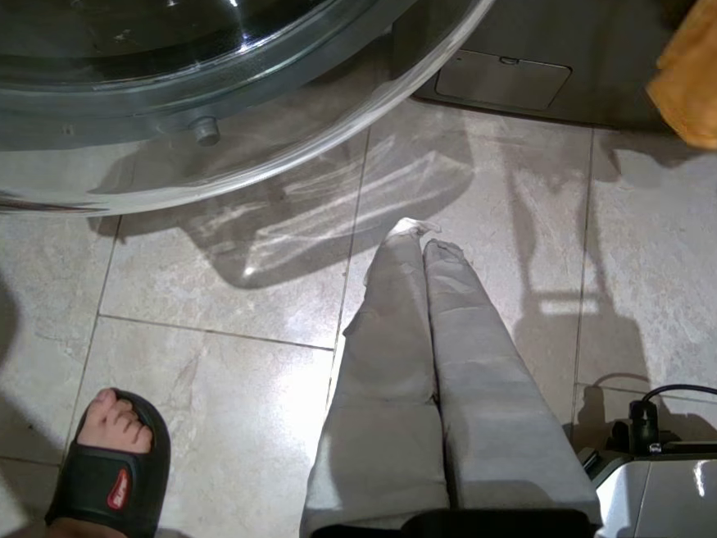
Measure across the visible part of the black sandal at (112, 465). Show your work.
True size ≈ 12.7 cm
Edge pixels: (68, 452), (166, 482)
Apparent size = √((166 − 68)² + (482 − 452)²) = 102 px
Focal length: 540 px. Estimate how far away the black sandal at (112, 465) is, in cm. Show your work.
Depth = focal length × true size / apparent size = 540 × 12.7 / 102 = 67.2 cm
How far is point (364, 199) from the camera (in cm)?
78.2
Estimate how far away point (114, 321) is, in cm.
74.7
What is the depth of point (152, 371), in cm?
73.6
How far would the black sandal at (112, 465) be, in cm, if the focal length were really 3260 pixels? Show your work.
Depth = focal length × true size / apparent size = 3260 × 12.7 / 102 = 405.9 cm
